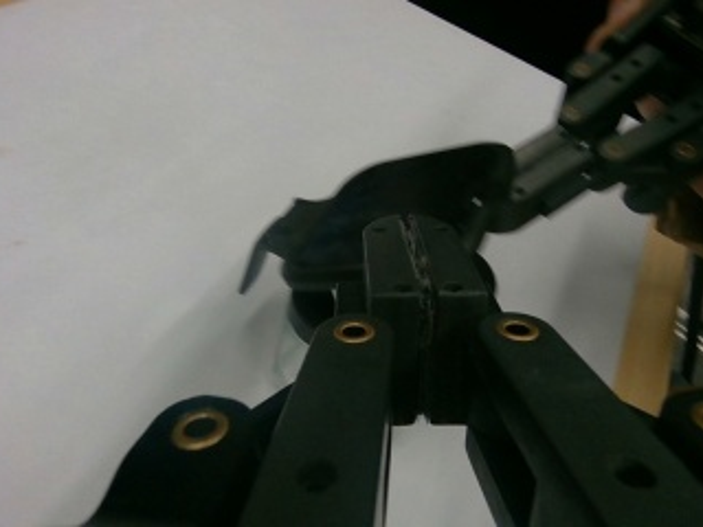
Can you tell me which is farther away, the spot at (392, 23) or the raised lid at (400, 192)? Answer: The spot at (392, 23).
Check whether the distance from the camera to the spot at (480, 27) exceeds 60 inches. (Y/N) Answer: N.
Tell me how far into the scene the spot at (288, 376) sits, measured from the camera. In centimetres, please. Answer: 24.5 centimetres.
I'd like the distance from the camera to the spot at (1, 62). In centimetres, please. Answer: 32.6 centimetres.
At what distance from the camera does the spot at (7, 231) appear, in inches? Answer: 10.0 inches.
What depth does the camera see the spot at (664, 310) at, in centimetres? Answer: 33.6 centimetres.
